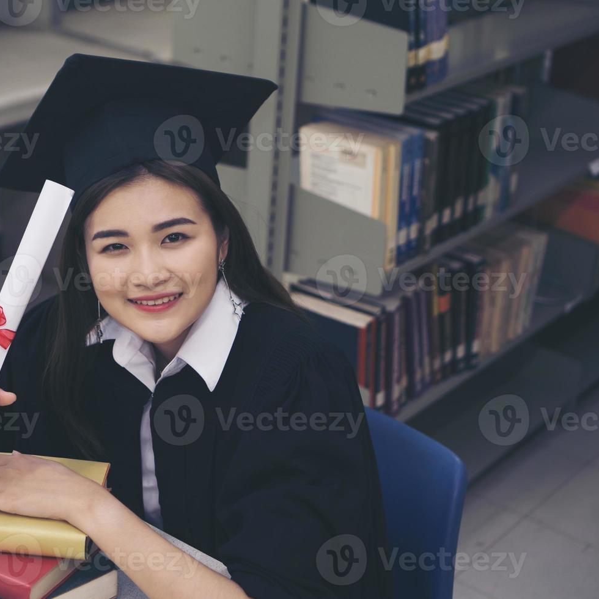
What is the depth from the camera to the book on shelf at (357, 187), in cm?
230.9
